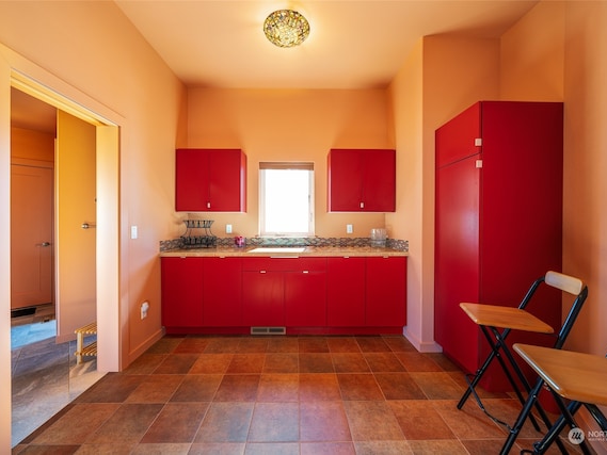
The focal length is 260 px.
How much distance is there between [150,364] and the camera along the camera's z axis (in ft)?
7.81

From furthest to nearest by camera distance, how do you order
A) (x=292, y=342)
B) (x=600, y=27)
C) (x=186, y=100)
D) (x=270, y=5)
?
(x=186, y=100)
(x=292, y=342)
(x=270, y=5)
(x=600, y=27)

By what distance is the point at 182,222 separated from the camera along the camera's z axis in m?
3.45

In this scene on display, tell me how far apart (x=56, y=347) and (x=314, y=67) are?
162 inches

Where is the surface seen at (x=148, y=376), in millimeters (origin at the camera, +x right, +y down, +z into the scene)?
(-1300, 1256, 2204)

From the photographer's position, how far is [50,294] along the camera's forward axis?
159 inches

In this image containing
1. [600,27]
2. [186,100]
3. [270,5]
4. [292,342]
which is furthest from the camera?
[186,100]

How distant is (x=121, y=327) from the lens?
89.4 inches

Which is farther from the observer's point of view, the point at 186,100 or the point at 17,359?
the point at 186,100

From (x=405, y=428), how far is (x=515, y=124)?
222 centimetres

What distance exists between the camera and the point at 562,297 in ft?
6.09

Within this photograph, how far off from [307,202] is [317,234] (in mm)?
471

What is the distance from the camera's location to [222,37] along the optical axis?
8.37 ft

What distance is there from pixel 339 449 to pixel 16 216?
16.8 feet

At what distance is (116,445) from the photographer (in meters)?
1.53

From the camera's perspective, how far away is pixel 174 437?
1586 millimetres

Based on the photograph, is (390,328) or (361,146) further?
(361,146)

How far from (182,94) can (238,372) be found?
3.38m

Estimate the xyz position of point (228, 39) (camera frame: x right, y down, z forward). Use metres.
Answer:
(-0.73, -1.86, 2.58)

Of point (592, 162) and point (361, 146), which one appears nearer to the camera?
point (592, 162)

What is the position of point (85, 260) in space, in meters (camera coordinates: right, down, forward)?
(-2.43, 0.37, 2.94)

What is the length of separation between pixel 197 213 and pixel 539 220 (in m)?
3.55

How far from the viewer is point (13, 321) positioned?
3.43 metres
